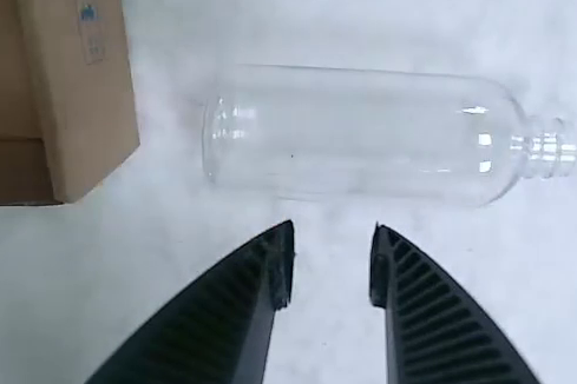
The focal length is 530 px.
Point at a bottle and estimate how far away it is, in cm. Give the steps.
Pixel: (294, 132)
Edges: (204, 128), (574, 147)
Span in pixels = sqrt((574 - 204)^2 + (147 - 128)^2) = 370 px
Physical span ≈ 13.5 cm
Distance = focal length * physical span / span in pixels = 530 * 13.5 / 370 = 19.3 cm
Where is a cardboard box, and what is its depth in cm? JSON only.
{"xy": [44, 124], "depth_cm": 13.9}
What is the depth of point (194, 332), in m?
0.10
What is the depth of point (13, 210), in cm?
20.7
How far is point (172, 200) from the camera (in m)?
0.20
